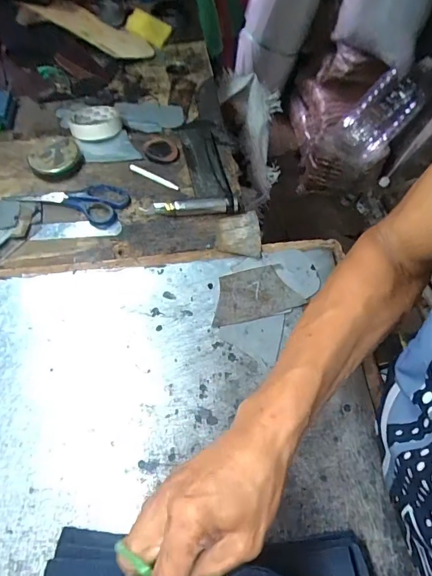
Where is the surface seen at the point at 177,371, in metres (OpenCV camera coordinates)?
(-0.044, 0.096, 0.467)

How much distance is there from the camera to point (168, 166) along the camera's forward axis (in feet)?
2.136

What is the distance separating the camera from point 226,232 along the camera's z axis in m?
0.578

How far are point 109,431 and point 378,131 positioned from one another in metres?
1.570

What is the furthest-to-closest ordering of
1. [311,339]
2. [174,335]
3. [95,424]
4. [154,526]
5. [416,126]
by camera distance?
[416,126], [174,335], [95,424], [311,339], [154,526]

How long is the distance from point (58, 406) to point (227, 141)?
48.9cm

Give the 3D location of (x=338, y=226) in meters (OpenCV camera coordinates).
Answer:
(0.503, -0.252, 1.684)

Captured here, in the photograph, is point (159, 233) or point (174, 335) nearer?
point (174, 335)

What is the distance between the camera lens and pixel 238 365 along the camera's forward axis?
471 millimetres

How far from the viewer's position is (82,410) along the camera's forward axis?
17.42 inches

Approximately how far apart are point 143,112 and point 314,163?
3.496ft

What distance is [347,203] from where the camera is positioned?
5.537 feet

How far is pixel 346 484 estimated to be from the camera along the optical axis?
41.4 cm

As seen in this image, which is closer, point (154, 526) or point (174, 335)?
point (154, 526)

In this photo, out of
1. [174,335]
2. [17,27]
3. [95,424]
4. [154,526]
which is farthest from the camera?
[17,27]

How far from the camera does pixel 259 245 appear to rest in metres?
0.539

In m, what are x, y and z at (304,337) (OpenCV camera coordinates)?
(0.074, 0.041, 0.343)

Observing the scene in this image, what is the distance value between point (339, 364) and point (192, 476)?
0.146 metres

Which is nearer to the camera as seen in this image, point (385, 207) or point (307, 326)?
point (307, 326)

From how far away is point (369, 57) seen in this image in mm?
1676

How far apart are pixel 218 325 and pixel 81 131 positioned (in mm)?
405

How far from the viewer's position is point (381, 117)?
156.5cm

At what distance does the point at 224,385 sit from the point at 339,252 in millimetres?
233
